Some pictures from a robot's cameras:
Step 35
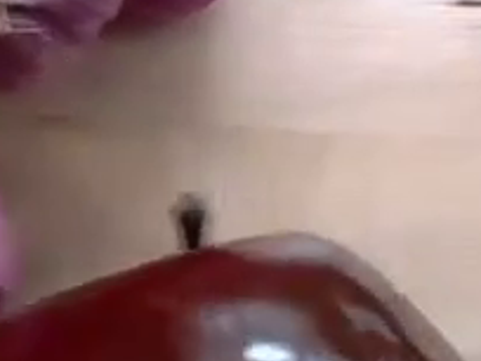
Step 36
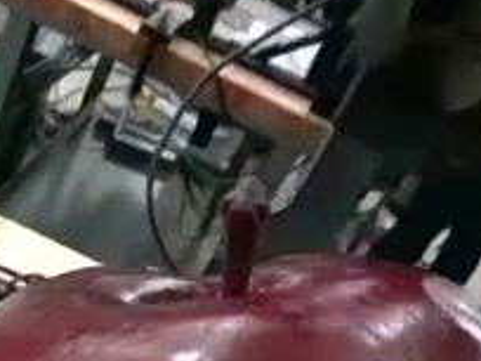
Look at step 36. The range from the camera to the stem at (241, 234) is 83 mm.
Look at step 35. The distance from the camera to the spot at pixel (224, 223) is 156 mm.
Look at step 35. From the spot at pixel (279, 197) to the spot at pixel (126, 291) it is 73 mm.
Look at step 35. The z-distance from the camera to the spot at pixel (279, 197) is 159 mm.
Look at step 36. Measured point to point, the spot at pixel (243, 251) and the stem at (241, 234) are 2 mm apart.
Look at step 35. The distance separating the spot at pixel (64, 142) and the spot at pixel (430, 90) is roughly 79 mm.
